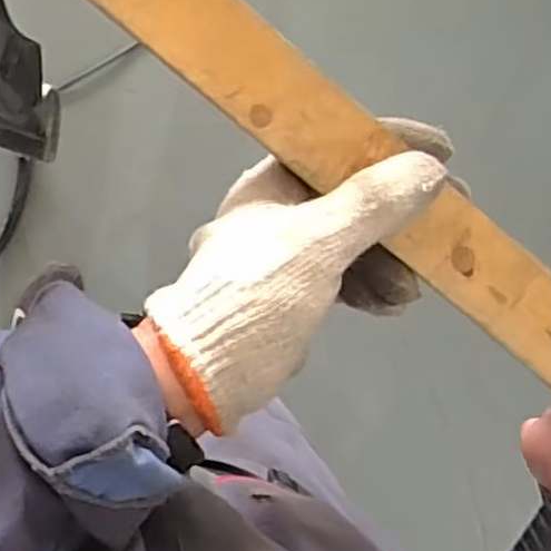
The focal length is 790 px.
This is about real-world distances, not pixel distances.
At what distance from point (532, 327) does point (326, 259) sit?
0.124m

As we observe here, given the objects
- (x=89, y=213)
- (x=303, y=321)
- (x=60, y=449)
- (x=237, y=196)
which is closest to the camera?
(x=60, y=449)

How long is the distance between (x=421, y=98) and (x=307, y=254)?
1.731 metres

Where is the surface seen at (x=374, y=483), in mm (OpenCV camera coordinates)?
(201, 427, 1675)

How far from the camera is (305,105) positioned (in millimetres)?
326

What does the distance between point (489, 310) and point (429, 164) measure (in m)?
0.082

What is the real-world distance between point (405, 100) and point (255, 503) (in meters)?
1.635

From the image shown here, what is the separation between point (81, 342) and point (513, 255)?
7.71 inches

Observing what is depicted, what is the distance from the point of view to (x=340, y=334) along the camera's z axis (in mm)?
1685

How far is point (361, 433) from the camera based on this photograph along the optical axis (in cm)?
168.8

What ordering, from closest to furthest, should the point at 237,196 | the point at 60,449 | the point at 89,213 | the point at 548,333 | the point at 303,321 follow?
the point at 60,449 < the point at 303,321 < the point at 237,196 < the point at 548,333 < the point at 89,213

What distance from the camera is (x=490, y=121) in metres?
1.992

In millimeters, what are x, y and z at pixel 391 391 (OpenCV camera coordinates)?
(229, 229, 1619)

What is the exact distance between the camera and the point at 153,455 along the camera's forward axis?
0.958ft

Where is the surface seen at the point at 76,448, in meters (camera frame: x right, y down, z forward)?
(-0.072, 0.062, 0.283)

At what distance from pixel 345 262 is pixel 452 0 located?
1752 millimetres

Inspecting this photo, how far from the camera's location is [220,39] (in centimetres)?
31.2

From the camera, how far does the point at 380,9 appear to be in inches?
70.70

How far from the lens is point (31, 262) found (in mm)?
1526

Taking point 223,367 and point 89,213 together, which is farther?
point 89,213

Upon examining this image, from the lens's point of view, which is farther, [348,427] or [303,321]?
[348,427]

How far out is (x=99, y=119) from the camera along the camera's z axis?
153.7cm

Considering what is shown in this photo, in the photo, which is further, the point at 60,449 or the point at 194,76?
the point at 194,76
